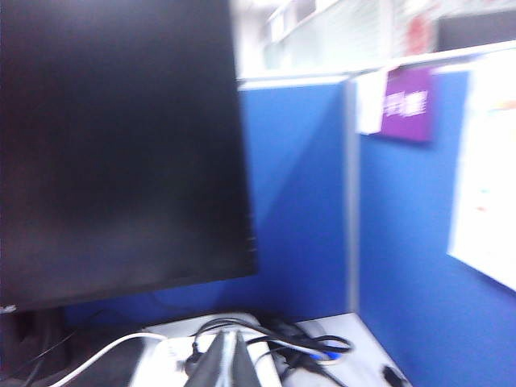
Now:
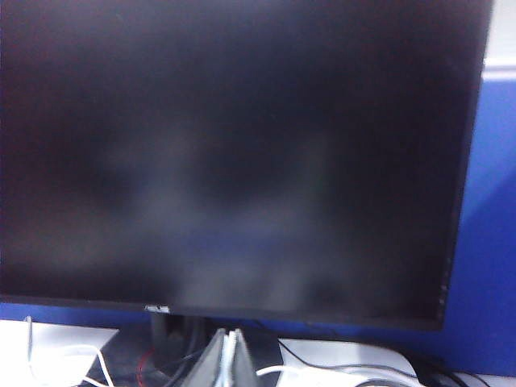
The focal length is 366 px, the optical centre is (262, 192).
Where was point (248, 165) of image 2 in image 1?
[76, 158]
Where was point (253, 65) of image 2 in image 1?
[68, 72]
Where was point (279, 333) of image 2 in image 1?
[142, 322]
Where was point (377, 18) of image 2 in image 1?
[166, 36]
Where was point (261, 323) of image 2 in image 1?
[123, 317]
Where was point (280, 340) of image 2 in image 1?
[145, 327]
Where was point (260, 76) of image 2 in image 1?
[75, 81]
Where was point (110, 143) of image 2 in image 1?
out of view
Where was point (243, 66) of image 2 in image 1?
[59, 73]
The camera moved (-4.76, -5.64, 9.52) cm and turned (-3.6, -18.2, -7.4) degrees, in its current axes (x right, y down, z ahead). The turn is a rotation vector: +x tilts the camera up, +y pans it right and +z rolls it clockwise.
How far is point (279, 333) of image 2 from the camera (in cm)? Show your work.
Match in image 1: (142, 322)
Lens distortion: small
Corrected for the turn = (142, 322) rotated by (3.6, 18.2, 7.4) degrees = (250, 282)
Shift in y = 282 - 333 = -51 px
Pixels from centre = 282 - 192 = 90 px
Depth = (focal length * move down - pixels from centre * move ahead) / shift = (366 * (-5.64) - 90 * 9.52) / (-51) = (-2064.24 - 856.8) / (-51) = -2921.04 / (-51) = 57.3 cm
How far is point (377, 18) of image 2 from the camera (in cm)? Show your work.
Match in image 1: (166, 36)
Lens distortion: small
Corrected for the turn = (166, 36) rotated by (3.6, 18.2, 7.4) degrees = (305, 8)
Shift in x = 305 - 377 = -72 px
Pixels from centre = 305 - 262 = 43 px
Depth = (focal length * move right - pixels from centre * move ahead) / shift = (366 * (-4.76) - 43 * 9.52) / (-72) = (-1742.16 - 409.36) / (-72) = -2151.52 / (-72) = 29.9 cm
